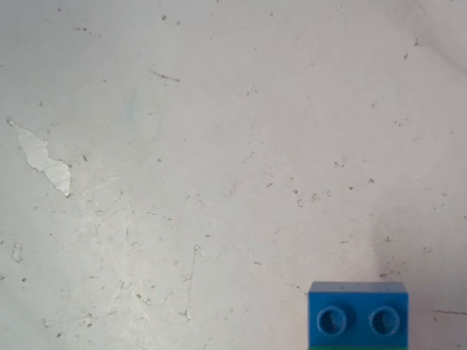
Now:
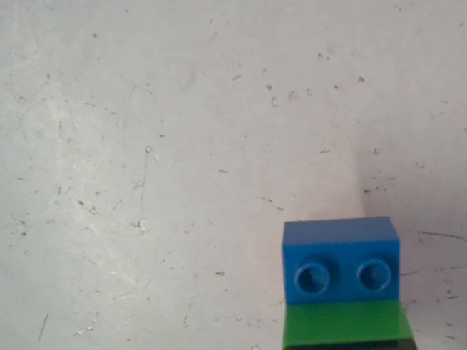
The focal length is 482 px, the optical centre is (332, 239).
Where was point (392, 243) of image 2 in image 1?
[401, 295]
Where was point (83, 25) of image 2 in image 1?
[151, 153]
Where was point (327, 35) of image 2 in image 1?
[342, 148]
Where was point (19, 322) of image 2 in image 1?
out of view
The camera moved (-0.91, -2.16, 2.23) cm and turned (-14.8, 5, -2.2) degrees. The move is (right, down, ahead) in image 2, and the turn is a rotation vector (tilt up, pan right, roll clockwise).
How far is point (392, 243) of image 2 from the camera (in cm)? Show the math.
In image 1: (401, 295)
Lens distortion: small
Corrected for the turn = (401, 295) rotated by (14.8, -5, 2.2) degrees = (359, 172)
Disparity in y = 172 − 243 = -71 px
Pixels from centre = 172 − 239 = -67 px
Depth = (focal length × move down − pixels from centre × move ahead) / disparity = (482 × (-2.16) − (-67) × 2.23) / (-71) = (-1041.12 − (-149.41)) / (-71) = -891.71 / (-71) = 12.6 cm
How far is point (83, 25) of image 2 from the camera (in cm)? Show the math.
In image 1: (151, 153)
Lens distortion: small, but non-square pixels can throw off triangulation
Depth by eye ≈ 16.3 cm
